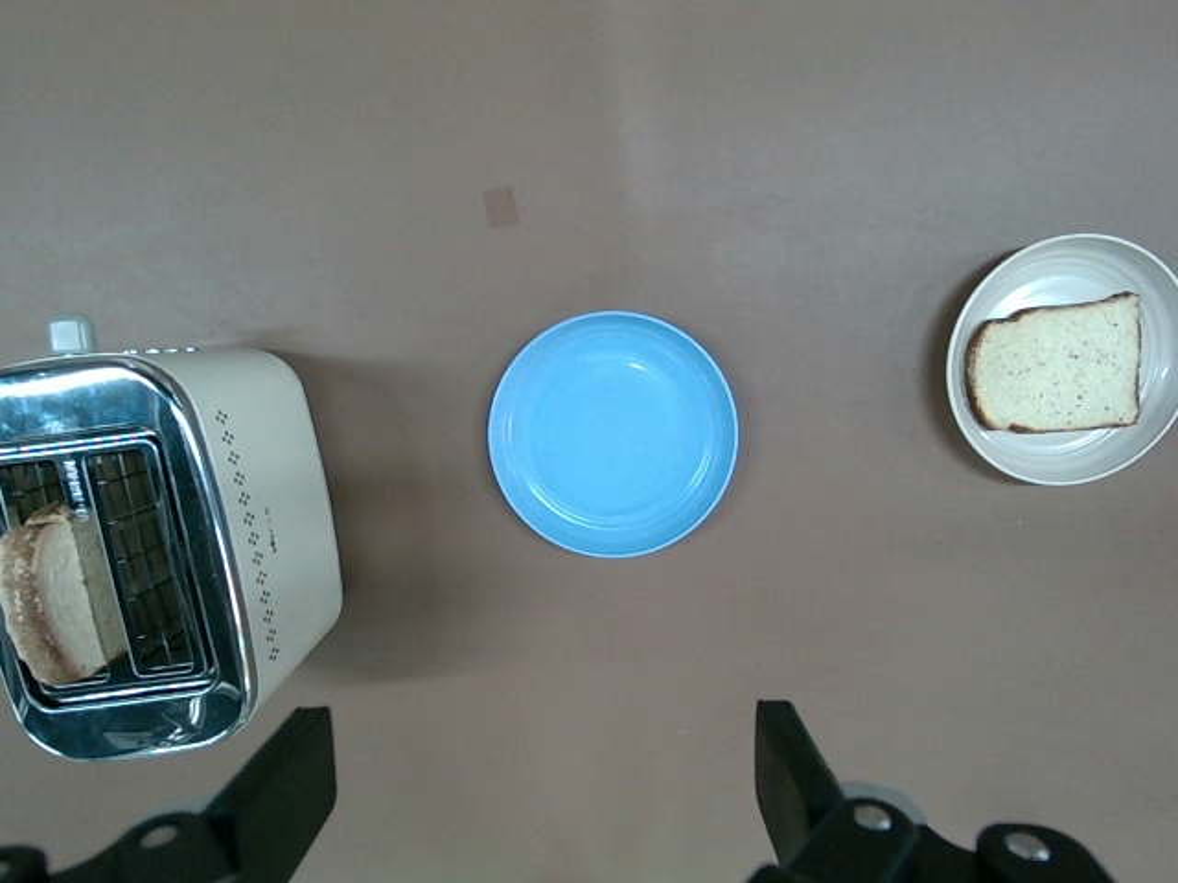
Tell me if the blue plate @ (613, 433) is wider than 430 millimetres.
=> No.
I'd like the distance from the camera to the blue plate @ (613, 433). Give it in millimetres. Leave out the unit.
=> 585
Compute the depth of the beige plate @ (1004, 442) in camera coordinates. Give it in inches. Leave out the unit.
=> 22.9
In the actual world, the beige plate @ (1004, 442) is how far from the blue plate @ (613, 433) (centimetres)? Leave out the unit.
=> 32.1
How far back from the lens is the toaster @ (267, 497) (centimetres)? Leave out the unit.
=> 48.0
